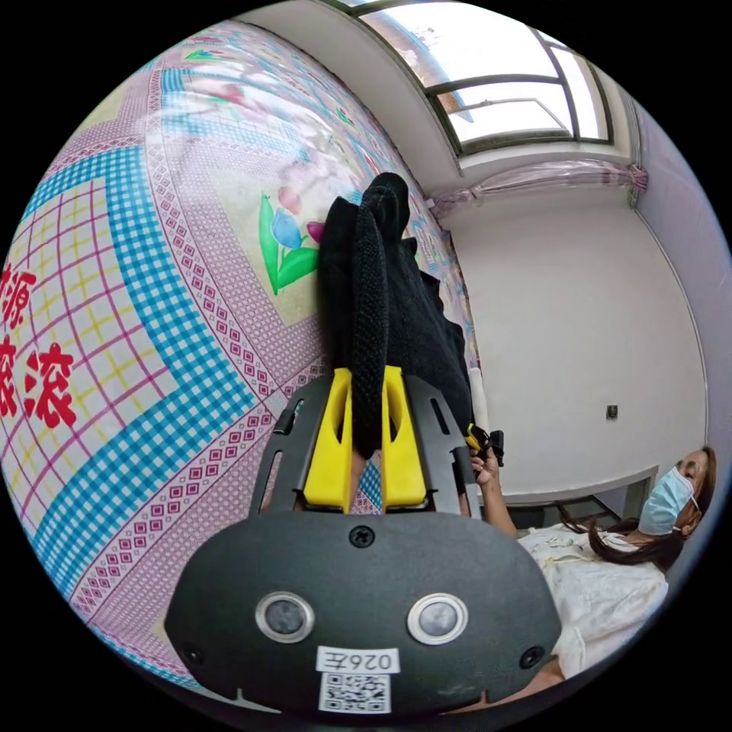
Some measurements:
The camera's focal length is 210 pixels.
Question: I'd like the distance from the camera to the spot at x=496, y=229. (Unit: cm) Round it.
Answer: 149 centimeters

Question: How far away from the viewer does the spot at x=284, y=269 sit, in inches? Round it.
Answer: 7 inches

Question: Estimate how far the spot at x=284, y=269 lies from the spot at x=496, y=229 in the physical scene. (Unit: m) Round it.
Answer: 2.16 meters

